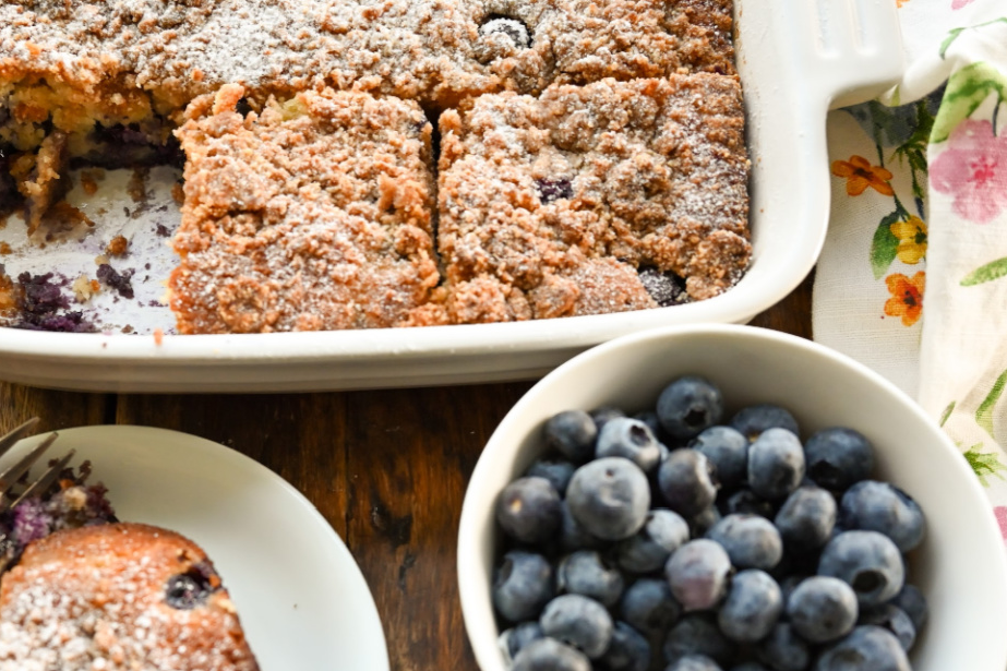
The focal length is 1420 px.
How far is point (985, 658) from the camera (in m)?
0.257
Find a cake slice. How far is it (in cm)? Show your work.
Location: (589, 196)
Opposite edges: (438, 236), (744, 157)
Apparent span = √((744 - 438)² + (236 - 157)²) = 316 px
Real span ≈ 7.3 cm
Distance = focal length × real span / apparent span = 1420 × 7.3 / 316 = 32.8 cm
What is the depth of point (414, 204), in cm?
32.6
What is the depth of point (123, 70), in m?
0.347
